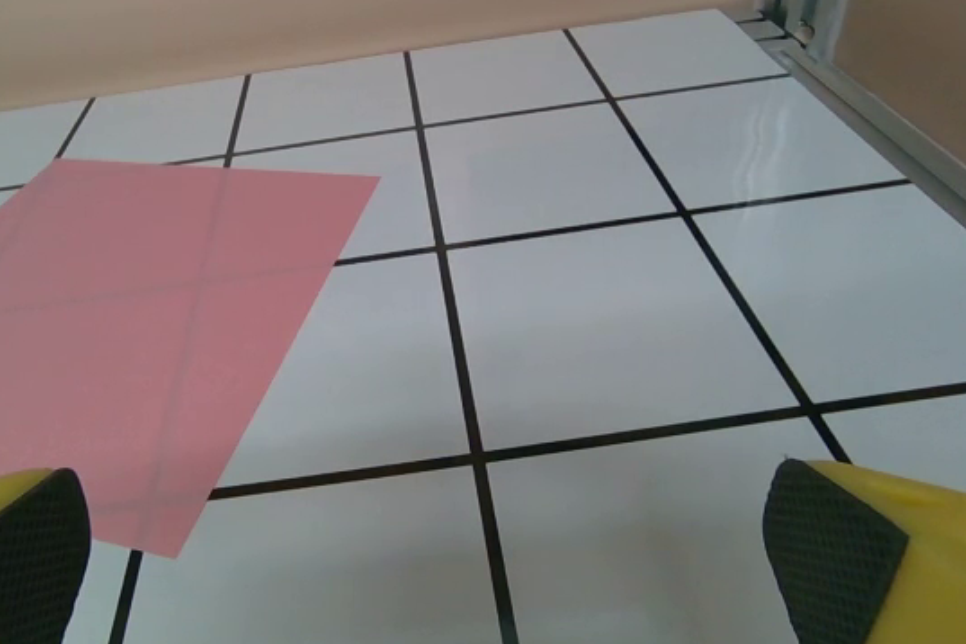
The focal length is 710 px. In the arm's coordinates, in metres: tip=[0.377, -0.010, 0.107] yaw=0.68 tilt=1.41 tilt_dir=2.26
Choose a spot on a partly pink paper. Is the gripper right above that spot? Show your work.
Partly pink paper: pixel (107, 331)
Going straight down, the gripper lands: below the picture
Offset right in the picture ≈ -0.133 m
Offset up in the picture ≈ 0.149 m
Picture right, in the arm's axes = (cos(yaw), sin(yaw)) = (cos(0.68), sin(0.68)) = (0.778, 0.629)
Picture up, in the arm's axes = (-sin(yaw), cos(yaw)) = (-0.629, 0.778)
Move = offset right · picture right + offset up · picture up = -0.133 · (0.778, 0.629) + 0.149 · (-0.629, 0.778) = (-0.197, 0.032) m
Target = tip + move = (0.377, -0.010) + (-0.197, 0.032) = (0.180, 0.022) m
Distance to move = √((-0.197)² + 0.032²) = 0.200 m
Lined up (within 0.02 m)? 0.200 ≥ 0.02, so no
